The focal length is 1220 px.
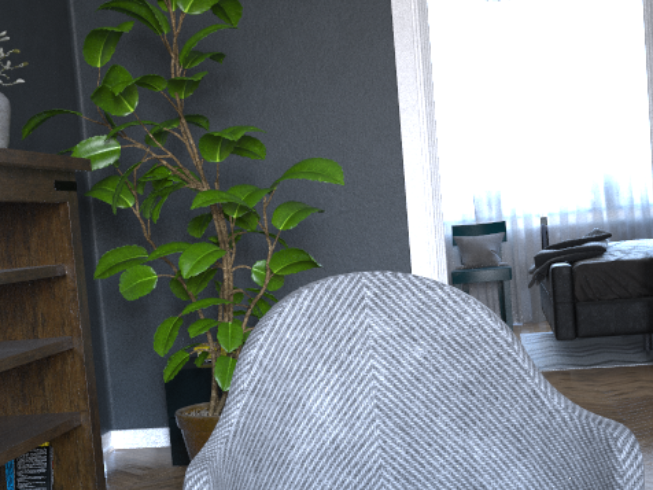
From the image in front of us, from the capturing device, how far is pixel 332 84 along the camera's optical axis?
16.7 ft

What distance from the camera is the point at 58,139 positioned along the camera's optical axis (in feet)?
16.2

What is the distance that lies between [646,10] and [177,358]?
3.02 meters

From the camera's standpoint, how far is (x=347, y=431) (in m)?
1.95

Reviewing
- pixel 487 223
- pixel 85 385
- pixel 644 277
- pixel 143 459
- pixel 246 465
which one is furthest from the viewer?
pixel 487 223

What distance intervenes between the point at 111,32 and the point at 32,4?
2.90ft

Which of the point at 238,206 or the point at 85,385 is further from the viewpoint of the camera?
the point at 238,206

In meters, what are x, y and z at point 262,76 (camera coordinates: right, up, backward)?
(-0.27, 0.70, -5.13)

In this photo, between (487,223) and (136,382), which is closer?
(136,382)

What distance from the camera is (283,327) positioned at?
1923 mm

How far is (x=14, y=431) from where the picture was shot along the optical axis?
3494 millimetres

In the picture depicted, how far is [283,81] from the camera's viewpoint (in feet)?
16.8

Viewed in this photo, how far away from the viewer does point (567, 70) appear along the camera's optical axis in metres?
9.40

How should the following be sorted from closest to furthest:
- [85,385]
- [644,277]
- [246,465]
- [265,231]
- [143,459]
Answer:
1. [246,465]
2. [85,385]
3. [265,231]
4. [143,459]
5. [644,277]

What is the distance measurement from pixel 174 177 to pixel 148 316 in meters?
1.25

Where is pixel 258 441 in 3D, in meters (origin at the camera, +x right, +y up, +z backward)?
(-0.10, -0.30, -1.85)

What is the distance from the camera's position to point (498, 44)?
945 centimetres

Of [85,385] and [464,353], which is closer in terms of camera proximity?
[464,353]

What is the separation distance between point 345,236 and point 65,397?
1650 millimetres

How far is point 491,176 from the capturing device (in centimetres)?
950

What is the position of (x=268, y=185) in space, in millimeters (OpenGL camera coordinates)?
(-246, 246, -5136)

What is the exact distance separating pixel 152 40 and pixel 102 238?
865 millimetres

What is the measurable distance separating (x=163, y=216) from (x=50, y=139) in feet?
2.04
